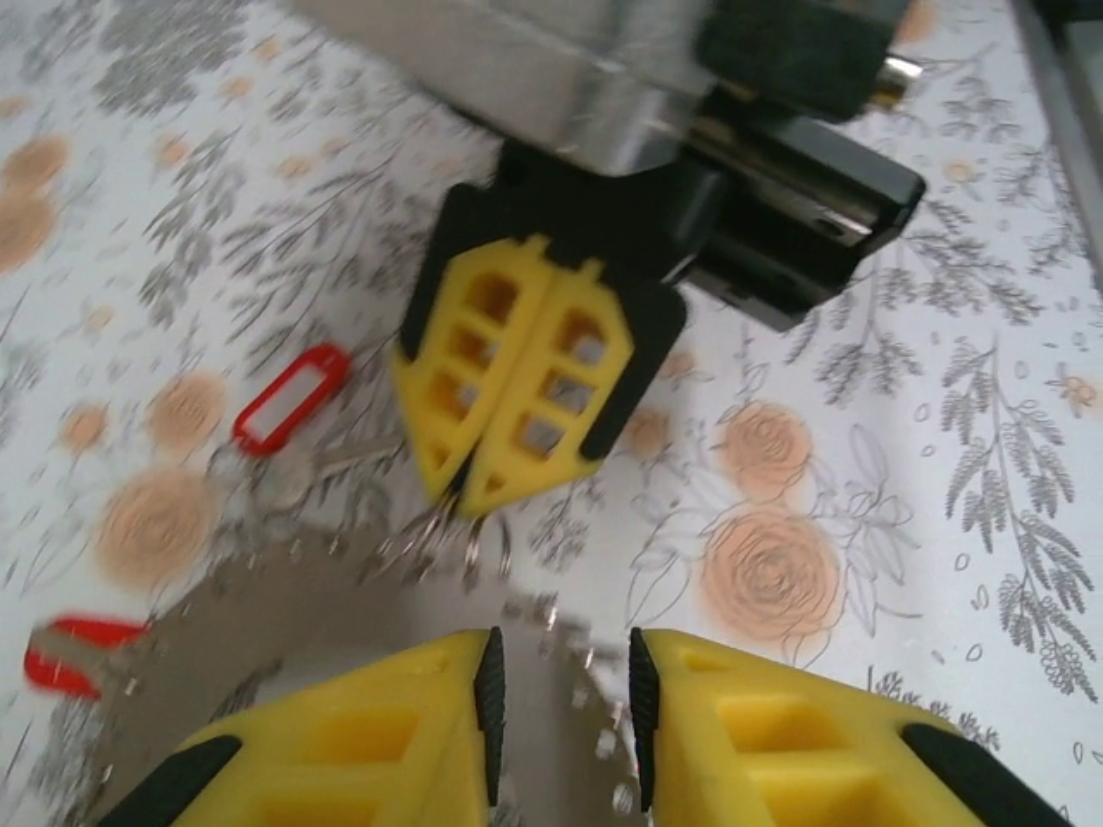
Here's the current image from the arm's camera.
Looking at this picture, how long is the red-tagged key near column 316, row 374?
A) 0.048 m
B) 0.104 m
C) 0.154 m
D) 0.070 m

A) 0.048 m

